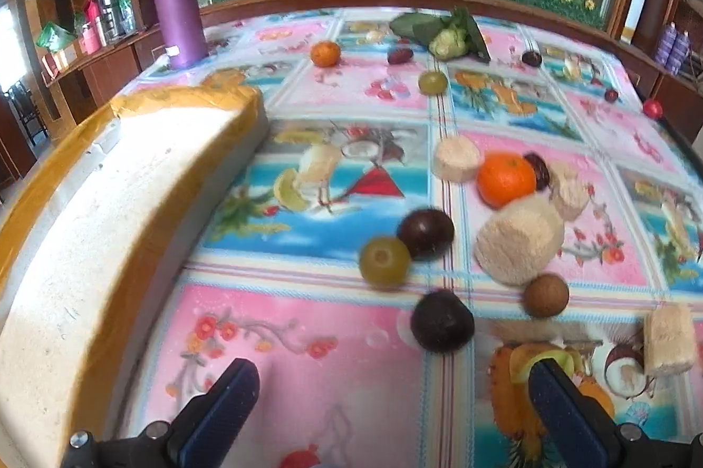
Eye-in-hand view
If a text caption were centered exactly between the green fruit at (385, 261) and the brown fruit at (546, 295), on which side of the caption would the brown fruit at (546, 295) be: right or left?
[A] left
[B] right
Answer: B
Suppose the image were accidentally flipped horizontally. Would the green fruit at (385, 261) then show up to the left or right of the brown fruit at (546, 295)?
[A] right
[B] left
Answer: A
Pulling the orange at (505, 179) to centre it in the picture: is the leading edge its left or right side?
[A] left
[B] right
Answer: A
